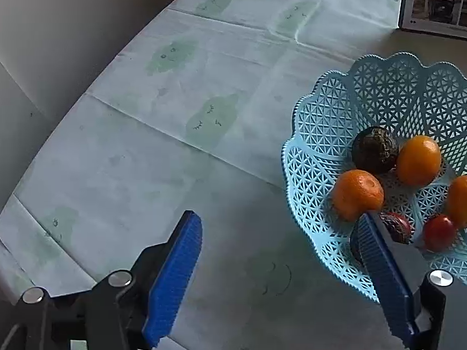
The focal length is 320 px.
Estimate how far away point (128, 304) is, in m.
0.066
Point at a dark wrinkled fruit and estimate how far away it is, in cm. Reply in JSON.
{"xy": [373, 145], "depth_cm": 25.1}
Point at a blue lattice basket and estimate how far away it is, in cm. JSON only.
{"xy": [399, 94], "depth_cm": 28.2}
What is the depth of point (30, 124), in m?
0.509
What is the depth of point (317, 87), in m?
0.251
